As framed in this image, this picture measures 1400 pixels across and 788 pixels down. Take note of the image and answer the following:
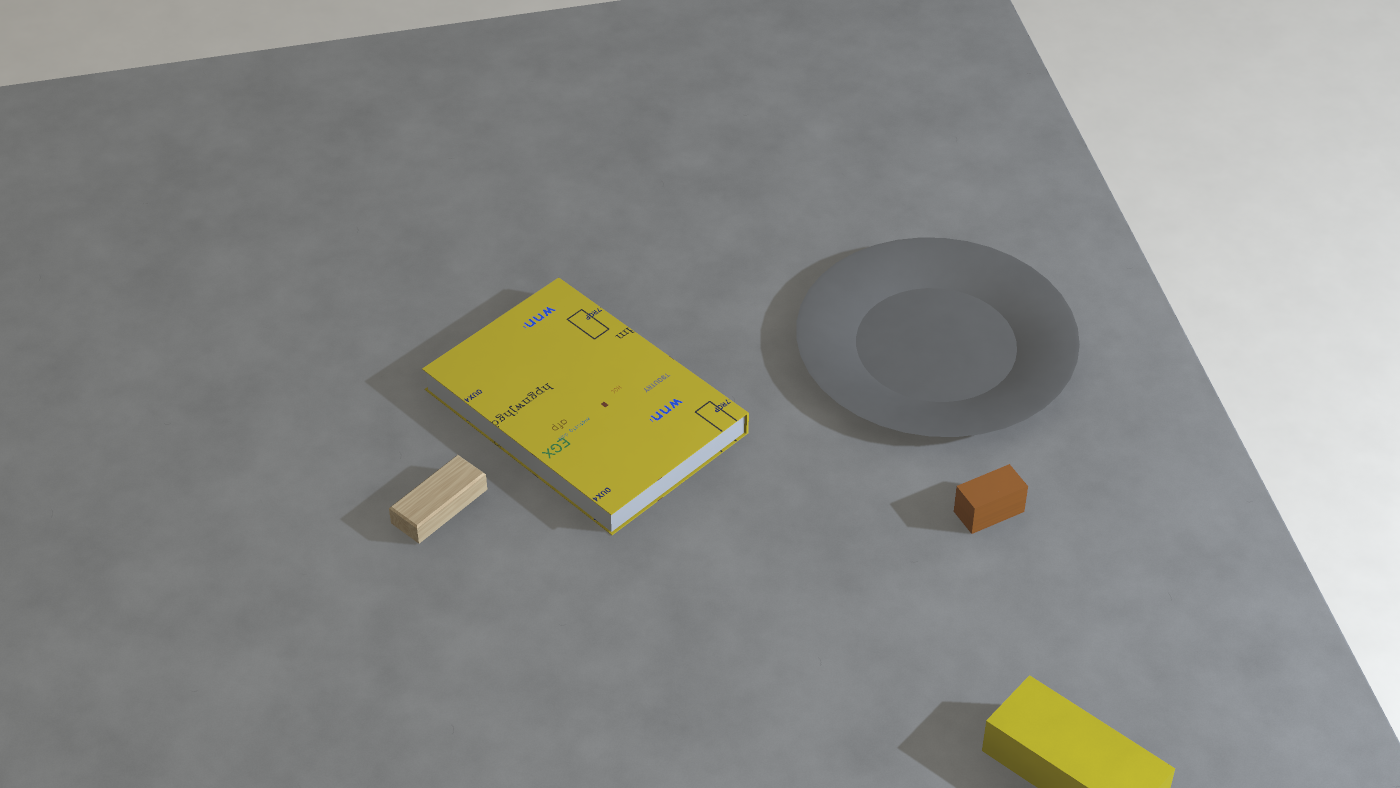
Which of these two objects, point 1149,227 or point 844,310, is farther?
point 1149,227

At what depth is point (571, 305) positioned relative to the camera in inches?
69.00

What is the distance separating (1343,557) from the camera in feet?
8.250

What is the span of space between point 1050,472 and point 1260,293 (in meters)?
1.211

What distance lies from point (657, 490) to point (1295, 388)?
49.51 inches

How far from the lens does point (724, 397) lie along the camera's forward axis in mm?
1688

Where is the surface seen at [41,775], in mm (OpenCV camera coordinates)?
(-414, 240, 1492)

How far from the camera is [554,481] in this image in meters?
1.652

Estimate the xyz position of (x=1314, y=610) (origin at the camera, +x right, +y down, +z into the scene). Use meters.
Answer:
(0.409, 0.144, 1.582)

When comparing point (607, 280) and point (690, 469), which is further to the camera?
point (607, 280)

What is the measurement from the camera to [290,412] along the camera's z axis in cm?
170.8

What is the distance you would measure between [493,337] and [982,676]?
0.443 meters

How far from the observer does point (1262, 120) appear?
3011 millimetres

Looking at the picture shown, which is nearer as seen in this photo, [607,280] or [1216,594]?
[1216,594]

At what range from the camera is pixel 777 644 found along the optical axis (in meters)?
1.563

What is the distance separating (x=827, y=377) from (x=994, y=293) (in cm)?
15.9

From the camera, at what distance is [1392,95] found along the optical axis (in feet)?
9.991
